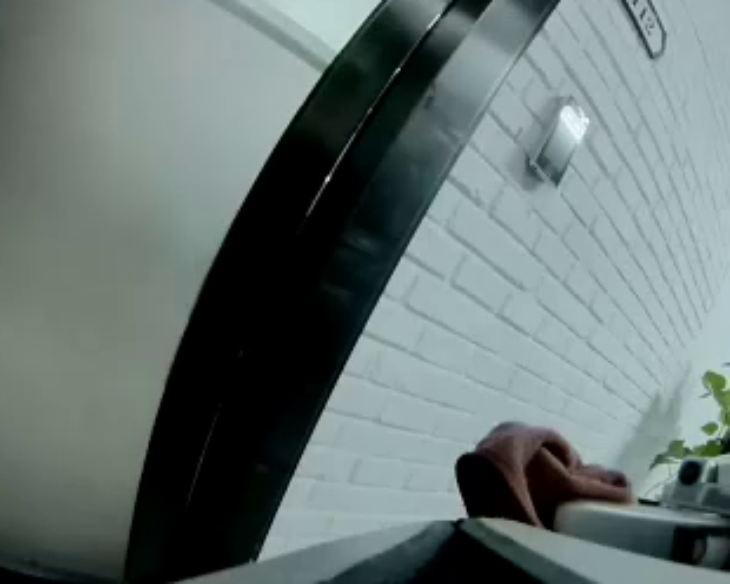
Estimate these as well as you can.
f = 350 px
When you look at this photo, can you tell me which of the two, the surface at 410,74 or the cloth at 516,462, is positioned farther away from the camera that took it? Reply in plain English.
Between the surface at 410,74 and the cloth at 516,462, the more distant from the lens is the surface at 410,74.
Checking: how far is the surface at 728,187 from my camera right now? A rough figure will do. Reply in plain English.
Measured from the camera, the surface at 728,187 is 87 cm away.
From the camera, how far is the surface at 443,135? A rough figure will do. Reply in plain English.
In this image, the depth of the surface at 443,135 is roughly 44 cm.
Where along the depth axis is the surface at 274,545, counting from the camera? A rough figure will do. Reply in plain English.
Looking through the camera, the surface at 274,545 is about 54 cm away.
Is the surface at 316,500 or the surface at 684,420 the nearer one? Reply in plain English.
From the camera's viewpoint, the closer of the surface at 316,500 and the surface at 684,420 is the surface at 316,500.
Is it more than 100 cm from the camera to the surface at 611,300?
No
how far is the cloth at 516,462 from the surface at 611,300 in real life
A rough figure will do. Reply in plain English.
The direct distance between the surface at 611,300 and the cloth at 516,462 works out to 77 cm.
